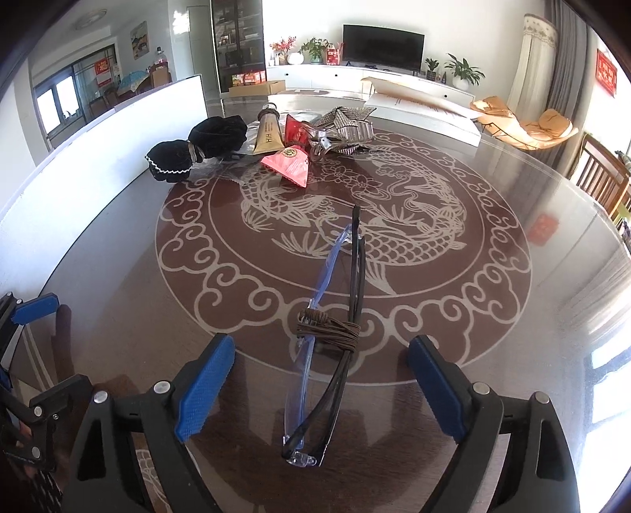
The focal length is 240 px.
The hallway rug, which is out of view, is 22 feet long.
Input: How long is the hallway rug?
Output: 22 feet
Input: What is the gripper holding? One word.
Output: Nothing
Input: The spot at pixel x=357, y=286 is how far from the camera? In mm, please.
Output: The depth is 143 mm.
Input: So how far away from us is the point seen at x=422, y=106 in this picture? In mm, please.
Output: I'd estimate 347 mm.
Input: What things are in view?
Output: Table, glasses, tube, packets, television, plants, chairs, curtain
Input: I need to know: is the round brown table seen at x=493, y=355 over 250 mm from the camera? Reply YES or NO.
Output: NO
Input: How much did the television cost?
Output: I can't tell its price from the photo.
Input: What is the depth value of the red packet seen at x=290, y=165? In mm, please.
Output: Roughly 195 mm from the viewpoint.
